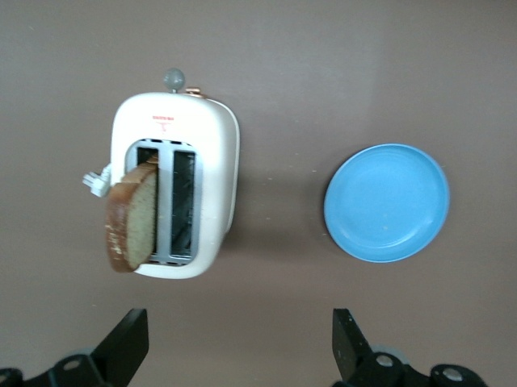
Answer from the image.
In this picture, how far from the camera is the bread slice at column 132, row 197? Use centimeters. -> 29.9
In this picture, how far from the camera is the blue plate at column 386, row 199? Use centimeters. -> 51.8
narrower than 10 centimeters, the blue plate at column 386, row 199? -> no
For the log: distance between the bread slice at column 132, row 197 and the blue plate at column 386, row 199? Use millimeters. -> 397
